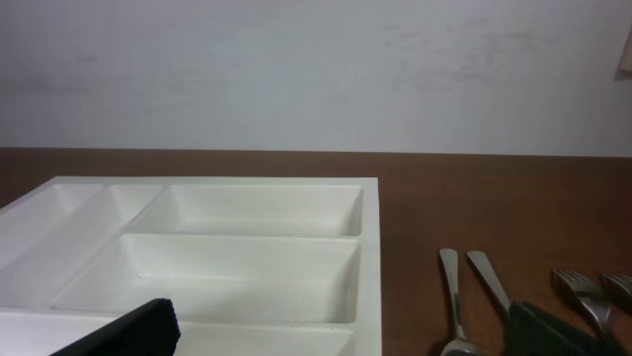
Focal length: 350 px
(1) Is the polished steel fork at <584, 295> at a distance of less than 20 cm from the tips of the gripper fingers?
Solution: no
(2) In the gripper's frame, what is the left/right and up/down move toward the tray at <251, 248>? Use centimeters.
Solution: 8.4 cm left and 11.9 cm down
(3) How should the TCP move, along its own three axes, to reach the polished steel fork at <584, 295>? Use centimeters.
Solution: 21.9 cm right, 14.0 cm down and 16.7 cm forward
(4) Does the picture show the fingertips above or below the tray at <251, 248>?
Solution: below
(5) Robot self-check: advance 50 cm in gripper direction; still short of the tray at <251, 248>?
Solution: no
